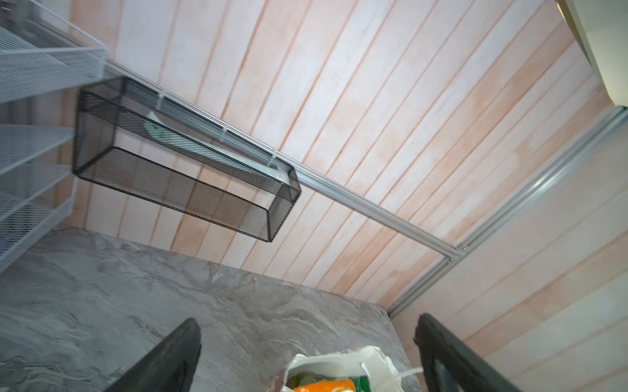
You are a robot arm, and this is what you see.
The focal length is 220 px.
Find the depth of point (536, 316). (Unit: millimetres) Tell me briefly.
=> From the viewpoint of this photo, point (536, 316) is 621 mm away.
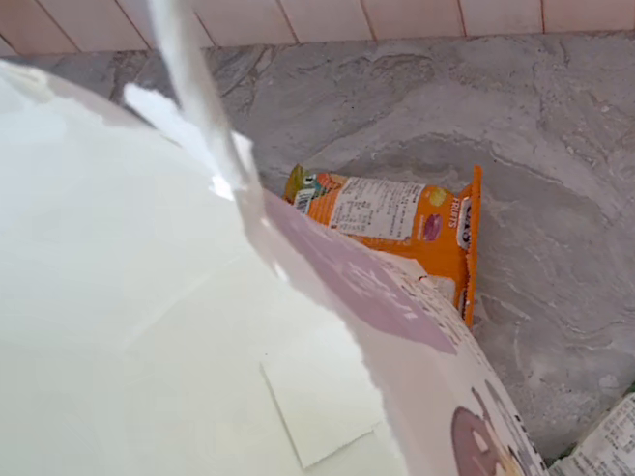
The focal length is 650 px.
Find the depth of point (576, 464). (Unit: millimetres) Tell me briefly.
=> From the viewpoint of this photo, point (576, 464) is 343 mm away.
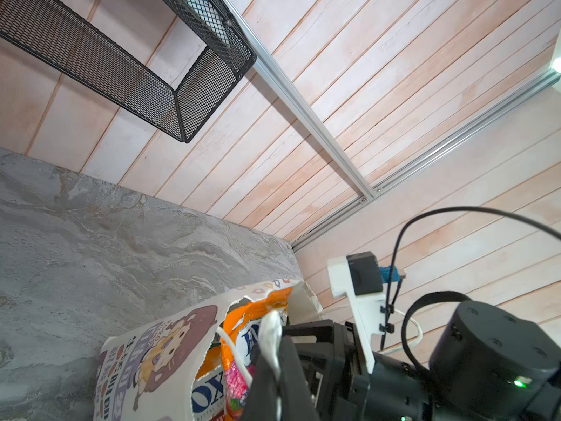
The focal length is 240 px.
Find the depth of point (379, 374). (Unit: millimetres) Tell me briefly.
=> From the viewpoint of this photo, point (379, 374) is 199 mm away.
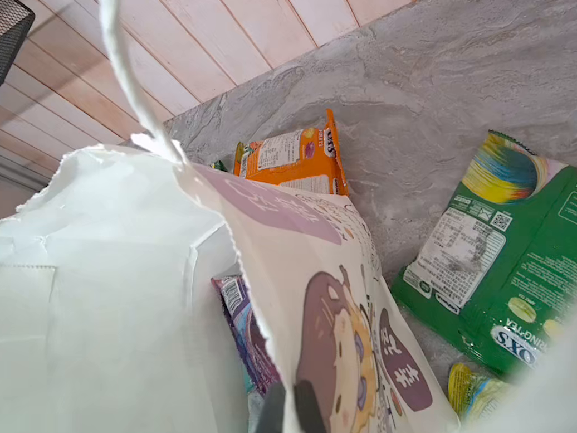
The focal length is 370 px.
Find the depth of point (576, 175). (Unit: millimetres) Tell me briefly.
=> From the viewpoint of this photo, point (576, 175) is 279 mm away.
